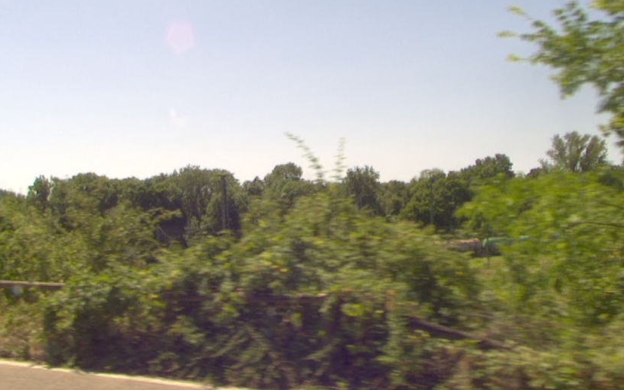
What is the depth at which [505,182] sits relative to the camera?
6.93m

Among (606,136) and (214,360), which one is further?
(606,136)

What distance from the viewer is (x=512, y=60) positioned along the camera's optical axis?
7923mm

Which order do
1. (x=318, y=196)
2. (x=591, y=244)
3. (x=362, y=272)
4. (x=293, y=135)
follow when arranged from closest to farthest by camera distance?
(x=362, y=272) → (x=591, y=244) → (x=293, y=135) → (x=318, y=196)

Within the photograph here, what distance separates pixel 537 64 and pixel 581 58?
1.87ft

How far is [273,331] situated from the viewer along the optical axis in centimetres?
643

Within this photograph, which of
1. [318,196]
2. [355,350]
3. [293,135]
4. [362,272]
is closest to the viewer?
[355,350]

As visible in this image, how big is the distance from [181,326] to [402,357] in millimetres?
1903

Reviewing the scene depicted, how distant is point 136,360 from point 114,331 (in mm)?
481

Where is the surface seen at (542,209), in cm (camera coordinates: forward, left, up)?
(747, -222, -15)

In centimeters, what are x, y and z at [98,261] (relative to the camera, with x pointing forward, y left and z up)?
(976, 287, -85)

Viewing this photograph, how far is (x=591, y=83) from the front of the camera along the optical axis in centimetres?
727

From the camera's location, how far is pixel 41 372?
269 inches

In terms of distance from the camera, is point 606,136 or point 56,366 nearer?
point 56,366

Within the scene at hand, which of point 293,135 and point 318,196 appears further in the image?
point 318,196

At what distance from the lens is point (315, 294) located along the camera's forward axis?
621 cm

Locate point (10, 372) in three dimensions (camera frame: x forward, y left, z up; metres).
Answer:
(6.83, 2.88, -1.63)

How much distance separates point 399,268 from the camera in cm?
652

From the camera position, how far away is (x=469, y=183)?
703cm

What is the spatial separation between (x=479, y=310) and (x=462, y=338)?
102 cm

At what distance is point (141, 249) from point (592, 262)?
583 centimetres

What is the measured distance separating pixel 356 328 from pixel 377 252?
1046mm

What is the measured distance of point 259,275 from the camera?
6407 millimetres
